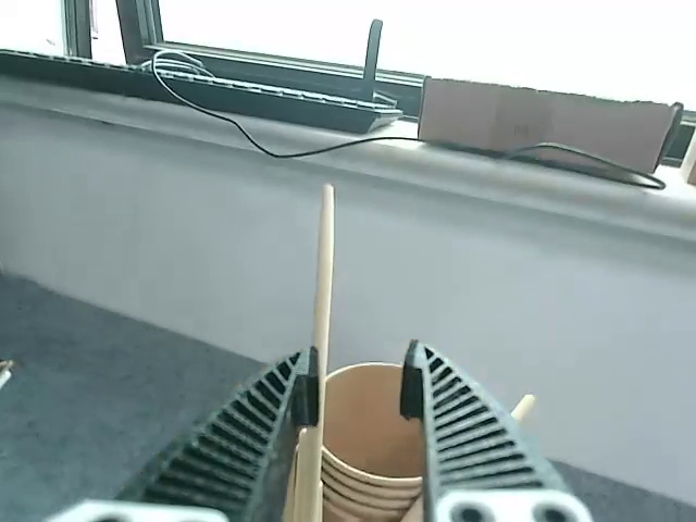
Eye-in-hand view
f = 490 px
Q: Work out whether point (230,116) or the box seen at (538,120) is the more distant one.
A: point (230,116)
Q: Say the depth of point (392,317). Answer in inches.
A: 19.3 inches
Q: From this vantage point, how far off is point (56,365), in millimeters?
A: 535 millimeters
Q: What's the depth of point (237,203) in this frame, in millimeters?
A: 541 millimeters
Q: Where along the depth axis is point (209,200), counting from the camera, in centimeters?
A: 55.5 centimeters
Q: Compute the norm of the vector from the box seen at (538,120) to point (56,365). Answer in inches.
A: 21.4 inches
